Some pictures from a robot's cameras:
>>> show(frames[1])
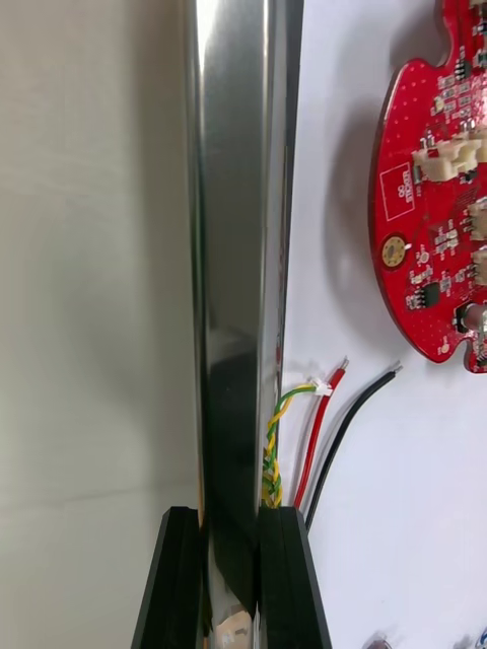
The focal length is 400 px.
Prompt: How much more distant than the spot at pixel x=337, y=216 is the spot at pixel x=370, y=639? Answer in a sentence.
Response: The offset in depth of the spot at pixel x=370, y=639 relative to the spot at pixel x=337, y=216 is 78 millimeters.

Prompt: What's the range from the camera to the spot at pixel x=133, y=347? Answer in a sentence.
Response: From the viewpoint of this photo, the spot at pixel x=133, y=347 is 110 millimeters away.

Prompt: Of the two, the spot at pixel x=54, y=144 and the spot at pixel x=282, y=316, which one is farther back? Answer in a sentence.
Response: Ranking the spot at pixel x=54, y=144 and the spot at pixel x=282, y=316 by depth, the farther comes out as the spot at pixel x=282, y=316.

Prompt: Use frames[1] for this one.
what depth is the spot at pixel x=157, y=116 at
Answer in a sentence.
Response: Along the camera's viewing axis, the spot at pixel x=157, y=116 is 90 millimeters out.

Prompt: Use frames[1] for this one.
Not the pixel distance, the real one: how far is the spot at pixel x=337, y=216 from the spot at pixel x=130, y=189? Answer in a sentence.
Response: The distance separating the spot at pixel x=337, y=216 and the spot at pixel x=130, y=189 is roughly 54 millimeters.

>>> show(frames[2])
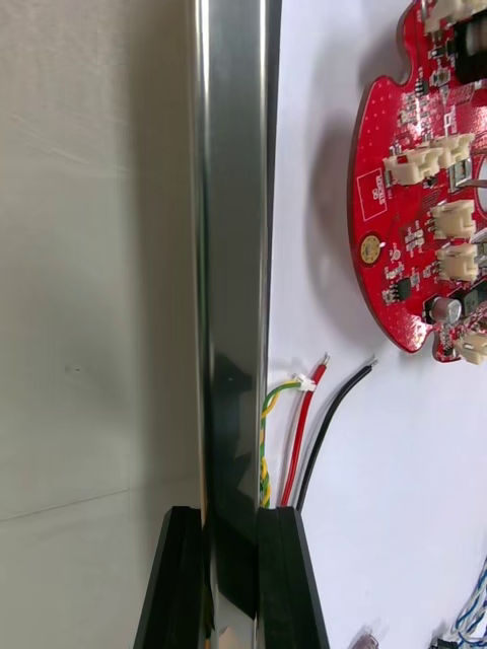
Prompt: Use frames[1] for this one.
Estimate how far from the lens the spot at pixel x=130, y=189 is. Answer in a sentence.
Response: The spot at pixel x=130, y=189 appears at a camera distance of 95 millimeters.

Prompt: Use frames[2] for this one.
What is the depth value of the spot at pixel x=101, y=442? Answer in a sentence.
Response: In camera coordinates, the spot at pixel x=101, y=442 has a depth of 117 millimeters.

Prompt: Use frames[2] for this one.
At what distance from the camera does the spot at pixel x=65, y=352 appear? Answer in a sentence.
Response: The spot at pixel x=65, y=352 appears at a camera distance of 107 millimeters.

